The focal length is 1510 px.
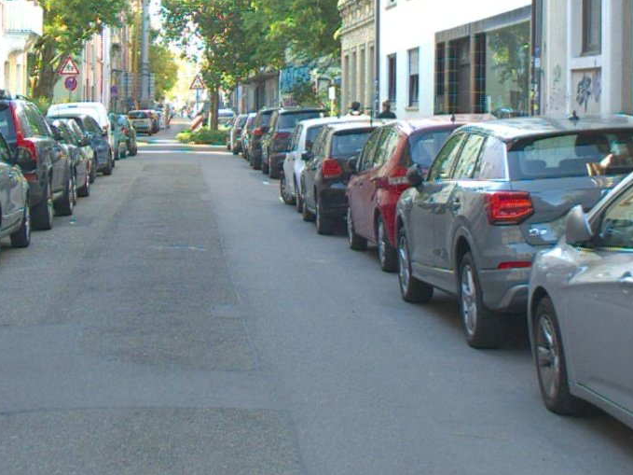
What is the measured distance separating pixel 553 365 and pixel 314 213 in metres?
14.3

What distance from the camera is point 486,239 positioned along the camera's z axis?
10.3 meters

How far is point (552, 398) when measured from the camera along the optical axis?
8635mm

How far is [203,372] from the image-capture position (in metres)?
8.96

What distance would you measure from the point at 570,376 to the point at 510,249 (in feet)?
6.32

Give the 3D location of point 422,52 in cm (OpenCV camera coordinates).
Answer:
(259, -429, 3670)

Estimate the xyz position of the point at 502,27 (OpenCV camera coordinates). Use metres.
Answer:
(3.37, -3.64, 27.47)

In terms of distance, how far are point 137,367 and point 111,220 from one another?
12301 mm

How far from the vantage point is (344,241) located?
18.8 metres

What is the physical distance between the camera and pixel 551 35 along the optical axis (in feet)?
78.5

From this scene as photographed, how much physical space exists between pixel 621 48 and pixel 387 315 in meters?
9.75

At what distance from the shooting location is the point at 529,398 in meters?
8.67

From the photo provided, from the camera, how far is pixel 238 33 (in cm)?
7308

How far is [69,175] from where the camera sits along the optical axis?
22.7 m

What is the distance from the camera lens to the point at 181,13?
238ft

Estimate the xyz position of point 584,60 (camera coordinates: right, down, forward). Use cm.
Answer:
(386, -244, 2193)
